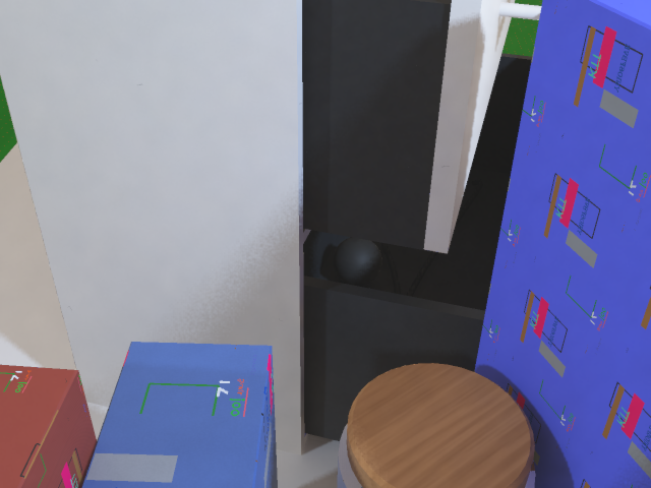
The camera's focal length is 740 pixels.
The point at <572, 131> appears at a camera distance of 26.3 cm.
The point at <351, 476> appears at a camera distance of 31.0 cm.
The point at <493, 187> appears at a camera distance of 73.2 cm.
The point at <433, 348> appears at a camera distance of 41.1 cm.
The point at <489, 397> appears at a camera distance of 32.4 cm.
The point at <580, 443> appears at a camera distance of 29.8 cm.
